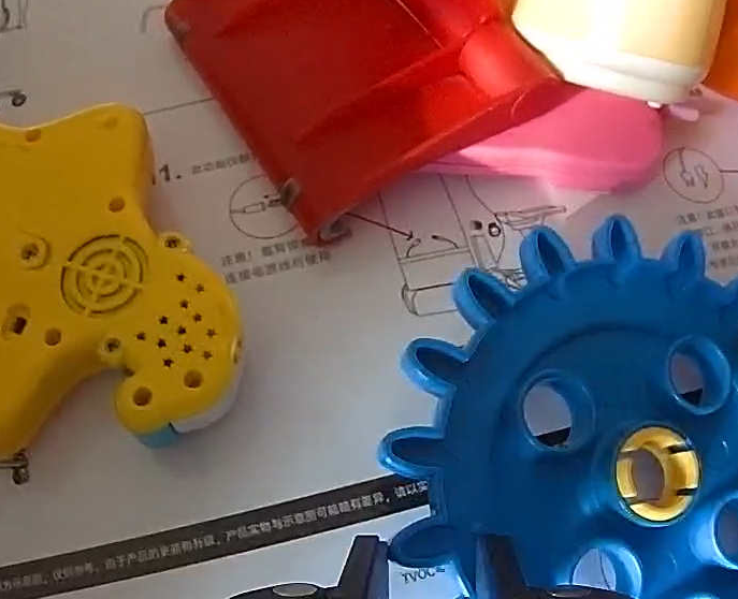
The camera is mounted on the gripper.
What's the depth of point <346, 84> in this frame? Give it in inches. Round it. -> Looks like 9 inches.
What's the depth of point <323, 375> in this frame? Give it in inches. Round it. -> Looks like 8 inches.
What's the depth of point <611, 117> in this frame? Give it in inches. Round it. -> Looks like 9 inches.
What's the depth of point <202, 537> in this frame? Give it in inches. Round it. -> Looks like 7 inches.
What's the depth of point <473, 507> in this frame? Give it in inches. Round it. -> Looks like 7 inches.
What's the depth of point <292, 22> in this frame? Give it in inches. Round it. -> Looks like 9 inches.
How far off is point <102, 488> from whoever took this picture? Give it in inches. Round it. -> That's 7 inches.
